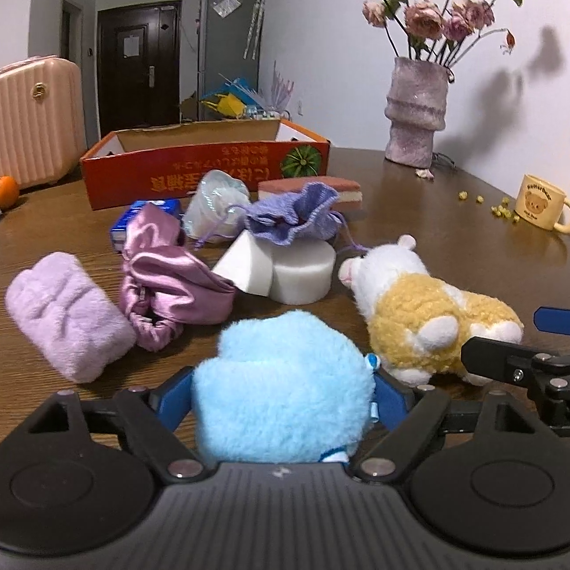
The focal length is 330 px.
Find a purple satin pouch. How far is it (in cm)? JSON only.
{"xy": [170, 277], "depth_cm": 19.1}
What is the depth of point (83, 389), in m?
0.16
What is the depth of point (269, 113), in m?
1.78
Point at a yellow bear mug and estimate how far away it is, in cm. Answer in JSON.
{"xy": [543, 209], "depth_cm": 43.1}
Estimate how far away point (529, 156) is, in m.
0.52
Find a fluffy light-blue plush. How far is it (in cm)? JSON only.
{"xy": [283, 389], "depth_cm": 10.8}
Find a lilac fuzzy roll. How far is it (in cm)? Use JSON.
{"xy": [65, 312], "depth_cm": 15.5}
